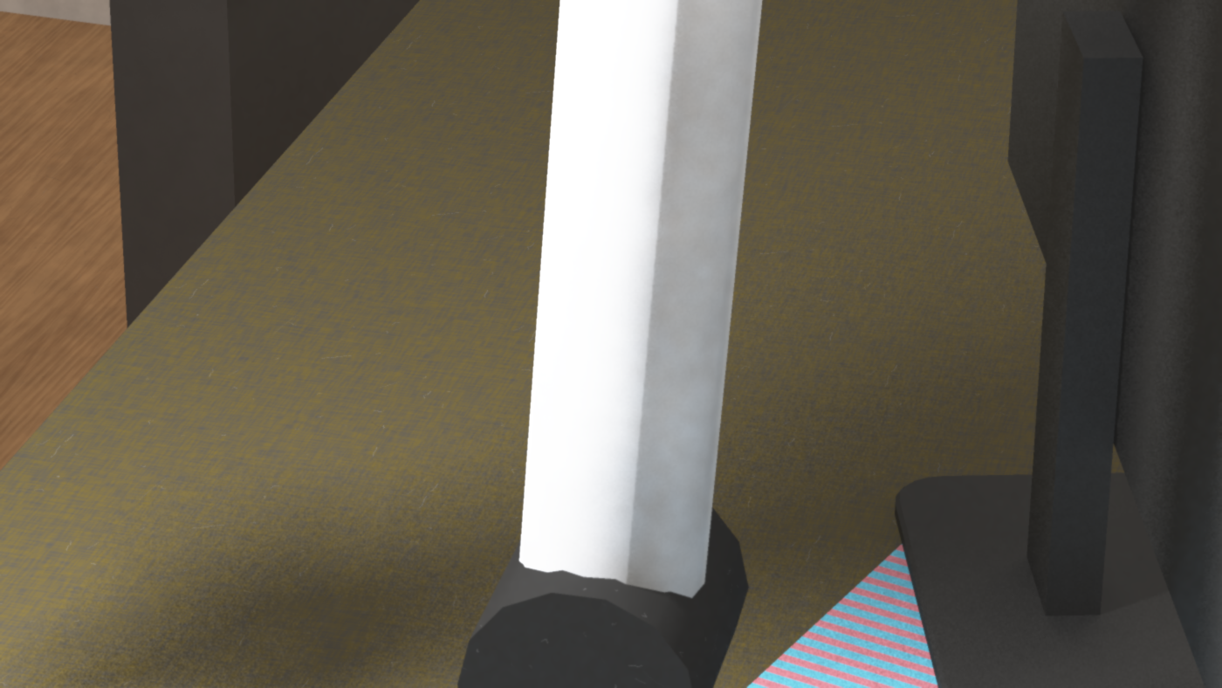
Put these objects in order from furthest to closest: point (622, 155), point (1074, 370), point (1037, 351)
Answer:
point (1037, 351) > point (1074, 370) > point (622, 155)

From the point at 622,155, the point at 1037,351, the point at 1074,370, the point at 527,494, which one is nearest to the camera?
the point at 622,155

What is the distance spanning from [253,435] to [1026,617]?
41.4 cm

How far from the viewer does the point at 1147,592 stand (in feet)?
5.550

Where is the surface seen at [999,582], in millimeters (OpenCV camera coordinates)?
(178, 110, 1698)

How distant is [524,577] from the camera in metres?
1.378

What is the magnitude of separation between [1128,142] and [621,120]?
0.361 meters

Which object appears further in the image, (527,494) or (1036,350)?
(1036,350)

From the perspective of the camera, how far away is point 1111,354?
161.5cm

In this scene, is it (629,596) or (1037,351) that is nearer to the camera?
(629,596)

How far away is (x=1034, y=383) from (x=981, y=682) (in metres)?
0.319

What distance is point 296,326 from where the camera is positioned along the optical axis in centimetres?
196.1

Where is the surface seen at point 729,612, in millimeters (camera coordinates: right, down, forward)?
(45, 103, 1417)

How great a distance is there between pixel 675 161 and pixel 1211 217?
0.254 metres

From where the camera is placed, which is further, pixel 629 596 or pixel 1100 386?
pixel 1100 386

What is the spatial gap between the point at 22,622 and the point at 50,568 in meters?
0.050

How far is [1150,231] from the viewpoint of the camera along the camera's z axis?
5.088ft

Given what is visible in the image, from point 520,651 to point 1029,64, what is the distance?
0.600m

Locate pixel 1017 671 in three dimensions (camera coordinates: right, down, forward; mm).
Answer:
(179, 144, 1628)

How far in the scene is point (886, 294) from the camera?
2.002m

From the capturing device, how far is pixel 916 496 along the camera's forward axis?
1773 millimetres

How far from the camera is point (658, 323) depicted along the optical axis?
131.6 cm

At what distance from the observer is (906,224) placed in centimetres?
208.5
